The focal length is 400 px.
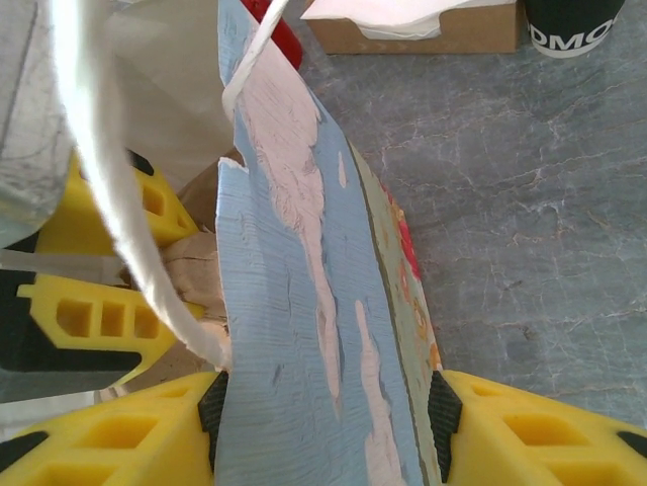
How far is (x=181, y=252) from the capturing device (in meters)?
0.149

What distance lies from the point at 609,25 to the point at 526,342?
0.258 m

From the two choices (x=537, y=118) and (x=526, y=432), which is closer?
(x=526, y=432)

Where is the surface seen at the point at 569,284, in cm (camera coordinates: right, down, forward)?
(18.2, 3.3, 29.4)

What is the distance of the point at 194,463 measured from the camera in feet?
0.238

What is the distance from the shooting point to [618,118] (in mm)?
309

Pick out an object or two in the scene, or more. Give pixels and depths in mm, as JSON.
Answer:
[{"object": "box", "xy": [404, 24], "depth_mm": 361}, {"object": "dark lettered cup", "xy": [571, 24], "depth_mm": 298}]

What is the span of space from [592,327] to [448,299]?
0.103 m

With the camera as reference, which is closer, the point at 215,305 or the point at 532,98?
the point at 215,305

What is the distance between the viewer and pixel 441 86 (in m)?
0.382

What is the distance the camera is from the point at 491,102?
356mm

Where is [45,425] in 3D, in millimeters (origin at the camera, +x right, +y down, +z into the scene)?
(-48, 32, 67)

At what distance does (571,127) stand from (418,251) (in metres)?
0.161

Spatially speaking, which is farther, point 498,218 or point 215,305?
point 498,218

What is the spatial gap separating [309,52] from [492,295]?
0.343 meters

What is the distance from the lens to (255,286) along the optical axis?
99 millimetres

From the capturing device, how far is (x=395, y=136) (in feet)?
1.276

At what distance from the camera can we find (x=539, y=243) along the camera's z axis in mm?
310
